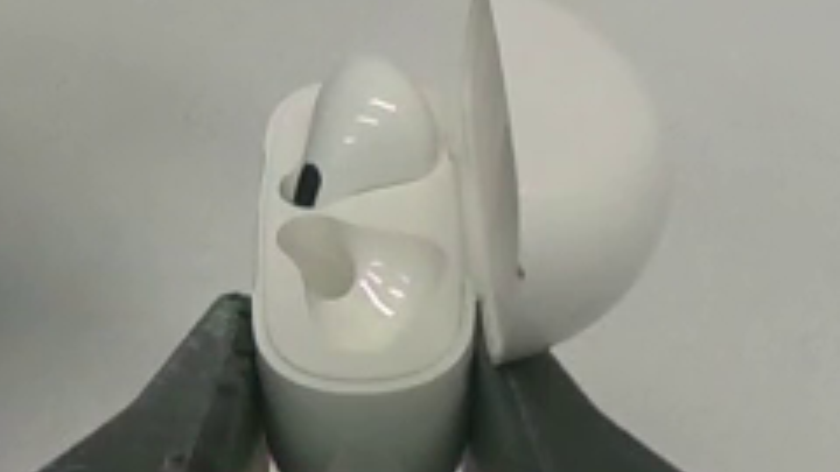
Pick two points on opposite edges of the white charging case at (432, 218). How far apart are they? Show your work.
Actual span ≈ 4.5 cm
Edge pixels: (265, 396), (601, 40)
Span in pixels = sqrt((601 - 265)^2 + (396 - 40)^2) = 490 px
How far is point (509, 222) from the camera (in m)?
0.115
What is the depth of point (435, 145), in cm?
13.7
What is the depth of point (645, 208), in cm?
11.9
